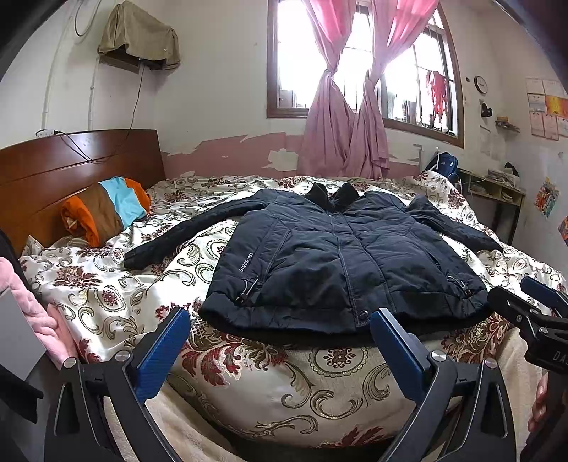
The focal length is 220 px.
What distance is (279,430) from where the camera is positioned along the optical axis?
8.03 inches

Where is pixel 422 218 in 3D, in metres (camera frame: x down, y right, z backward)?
(-0.091, 0.427, -0.555)

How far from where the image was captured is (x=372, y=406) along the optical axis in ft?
0.741

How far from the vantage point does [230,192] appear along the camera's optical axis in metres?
1.217

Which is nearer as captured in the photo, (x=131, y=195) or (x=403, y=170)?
(x=131, y=195)

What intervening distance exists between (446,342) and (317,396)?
0.240m

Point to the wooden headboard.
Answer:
[71,164]

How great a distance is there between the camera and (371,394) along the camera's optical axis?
0.238 metres

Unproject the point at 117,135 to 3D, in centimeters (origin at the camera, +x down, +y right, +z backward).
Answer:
(-66.4, -96.2, -89.2)

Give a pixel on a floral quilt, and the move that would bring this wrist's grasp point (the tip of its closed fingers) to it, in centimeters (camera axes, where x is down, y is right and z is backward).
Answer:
(107, 284), offset (4.3, -37.5, -22.9)

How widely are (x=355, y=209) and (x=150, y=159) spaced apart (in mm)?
1402

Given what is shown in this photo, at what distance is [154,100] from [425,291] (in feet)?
6.551

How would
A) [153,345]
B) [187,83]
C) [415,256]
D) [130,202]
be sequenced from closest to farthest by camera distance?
[153,345] → [415,256] → [130,202] → [187,83]

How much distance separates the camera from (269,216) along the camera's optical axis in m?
0.539

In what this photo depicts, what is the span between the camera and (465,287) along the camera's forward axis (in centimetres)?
27.7

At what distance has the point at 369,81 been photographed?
1.200m

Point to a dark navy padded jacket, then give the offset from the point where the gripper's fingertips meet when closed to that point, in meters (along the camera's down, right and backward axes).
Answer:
(330,256), offset (-0.021, 0.091, -0.262)

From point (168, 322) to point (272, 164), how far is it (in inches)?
62.28

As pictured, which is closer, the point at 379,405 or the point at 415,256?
the point at 379,405

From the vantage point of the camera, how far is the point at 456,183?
1.134 m
